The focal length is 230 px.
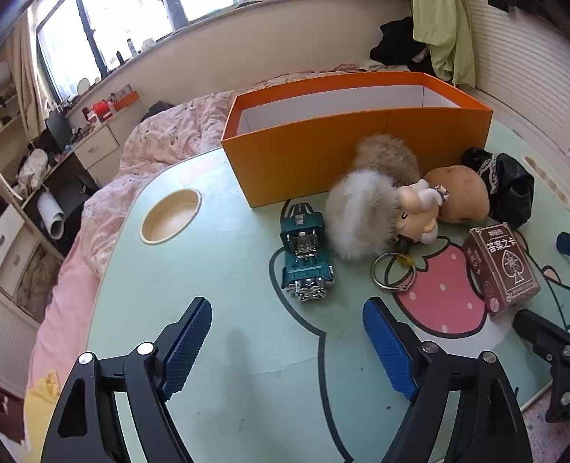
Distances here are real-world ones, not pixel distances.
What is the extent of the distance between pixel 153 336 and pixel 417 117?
238 mm

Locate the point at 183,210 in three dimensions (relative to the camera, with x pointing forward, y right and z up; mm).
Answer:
(208, -98, 21)

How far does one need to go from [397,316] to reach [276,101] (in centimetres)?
23.9

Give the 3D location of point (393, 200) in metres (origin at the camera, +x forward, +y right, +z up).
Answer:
(0.117, 0.060, 0.018)

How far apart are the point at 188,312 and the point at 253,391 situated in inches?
2.14

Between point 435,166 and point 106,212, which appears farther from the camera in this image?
point 106,212

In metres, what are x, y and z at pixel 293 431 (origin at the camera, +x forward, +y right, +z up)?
(0.079, 0.004, -0.096)

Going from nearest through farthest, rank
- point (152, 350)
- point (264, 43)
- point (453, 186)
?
point (152, 350)
point (453, 186)
point (264, 43)

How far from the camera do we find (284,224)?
13.4 centimetres

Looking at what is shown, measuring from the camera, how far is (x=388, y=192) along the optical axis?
0.116 metres

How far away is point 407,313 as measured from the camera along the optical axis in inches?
4.20

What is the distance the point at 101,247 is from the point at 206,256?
412 mm

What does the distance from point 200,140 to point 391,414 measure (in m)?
0.676

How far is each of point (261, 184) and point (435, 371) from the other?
0.156 metres

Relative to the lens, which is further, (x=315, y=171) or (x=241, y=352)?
(x=315, y=171)

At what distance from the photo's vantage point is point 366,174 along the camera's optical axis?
0.395 feet

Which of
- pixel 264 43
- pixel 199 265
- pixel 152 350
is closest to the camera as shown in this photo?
pixel 152 350

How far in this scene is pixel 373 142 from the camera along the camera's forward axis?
0.134 meters

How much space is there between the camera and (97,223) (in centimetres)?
45.4

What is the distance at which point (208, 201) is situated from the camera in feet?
0.673

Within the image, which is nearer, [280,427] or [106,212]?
[280,427]

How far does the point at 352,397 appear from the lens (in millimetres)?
86

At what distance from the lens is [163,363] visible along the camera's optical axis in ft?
0.194
